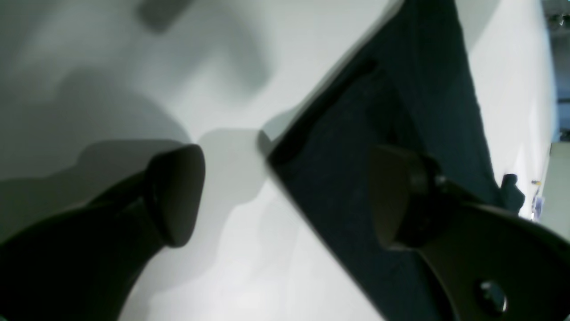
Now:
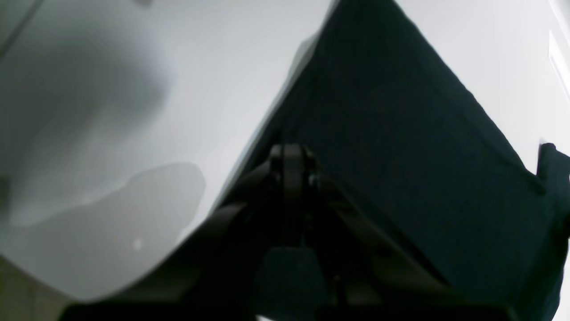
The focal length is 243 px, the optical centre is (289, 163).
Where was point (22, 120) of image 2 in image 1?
out of view
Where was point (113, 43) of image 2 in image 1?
[88, 73]
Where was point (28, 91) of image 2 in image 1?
out of view
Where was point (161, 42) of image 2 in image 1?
[167, 89]
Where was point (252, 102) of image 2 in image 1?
[264, 194]
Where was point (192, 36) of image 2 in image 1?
[212, 90]
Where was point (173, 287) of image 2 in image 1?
on the gripper
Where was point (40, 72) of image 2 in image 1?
out of view
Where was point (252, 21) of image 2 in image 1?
[290, 90]
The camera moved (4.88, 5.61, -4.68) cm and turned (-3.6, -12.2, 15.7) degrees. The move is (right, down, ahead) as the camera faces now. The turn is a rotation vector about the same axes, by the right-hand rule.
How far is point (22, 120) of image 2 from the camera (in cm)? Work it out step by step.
Match in image 1: out of view, so can't triangulate
Depth by eye: about 13.5 cm
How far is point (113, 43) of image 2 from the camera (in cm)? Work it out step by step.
Match in image 1: (88, 73)
Lens distortion: small
Without the rotation = (88, 73) rotated by (3.6, 12.2, -15.7) degrees = (145, 114)
Parallax in y = 114 - 43 = 71 px
Pixels from centre = 114 - 163 = -49 px
Depth = (focal length * move down - pixels from centre * move ahead) / parallax = (243 * 5.61 - (-49) * (-4.68)) / 71 = (1363.23 - 229.32) / 71 = 1133.91 / 71 = 16.0 cm
